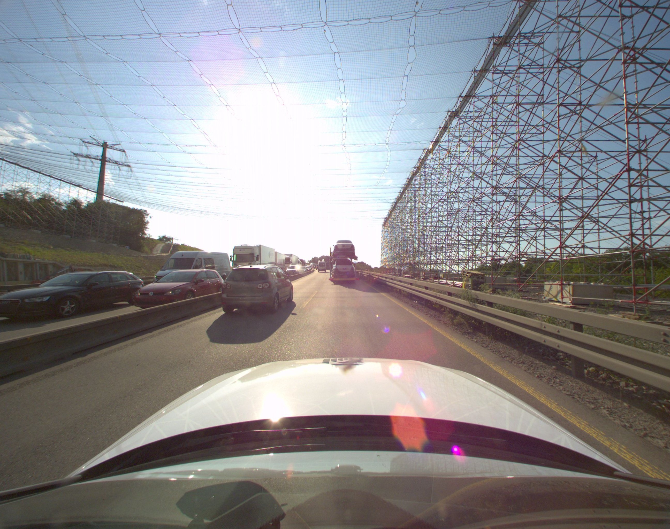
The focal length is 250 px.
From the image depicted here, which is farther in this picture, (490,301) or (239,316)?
(239,316)

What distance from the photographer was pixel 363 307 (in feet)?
30.1

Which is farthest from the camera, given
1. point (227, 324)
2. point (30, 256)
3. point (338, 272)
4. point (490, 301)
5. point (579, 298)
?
point (30, 256)

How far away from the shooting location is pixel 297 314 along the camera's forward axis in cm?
794

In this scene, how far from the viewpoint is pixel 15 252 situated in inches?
2009

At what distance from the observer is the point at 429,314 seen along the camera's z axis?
765 cm

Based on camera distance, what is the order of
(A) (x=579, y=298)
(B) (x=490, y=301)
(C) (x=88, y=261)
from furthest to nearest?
1. (C) (x=88, y=261)
2. (A) (x=579, y=298)
3. (B) (x=490, y=301)

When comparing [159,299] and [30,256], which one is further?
[30,256]

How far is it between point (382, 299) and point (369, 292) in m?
2.85

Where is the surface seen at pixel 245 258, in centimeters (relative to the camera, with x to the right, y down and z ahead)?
(-1052, -55, 2800)

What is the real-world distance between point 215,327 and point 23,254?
78126mm

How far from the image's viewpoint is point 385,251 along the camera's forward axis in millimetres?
74687

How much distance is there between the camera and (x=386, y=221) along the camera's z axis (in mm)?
72839

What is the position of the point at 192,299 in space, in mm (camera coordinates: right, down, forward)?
(-5709, 1398, 9700)

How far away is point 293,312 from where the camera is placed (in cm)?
820

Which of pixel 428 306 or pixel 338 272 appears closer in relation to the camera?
pixel 428 306

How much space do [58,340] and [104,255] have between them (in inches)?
4047

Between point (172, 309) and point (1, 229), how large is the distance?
99053 millimetres

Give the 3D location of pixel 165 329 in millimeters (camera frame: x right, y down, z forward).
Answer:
(-4263, 1606, 6139)

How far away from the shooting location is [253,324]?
6585mm

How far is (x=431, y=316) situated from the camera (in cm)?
739

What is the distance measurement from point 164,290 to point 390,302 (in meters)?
8.45

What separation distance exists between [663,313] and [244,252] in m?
27.4
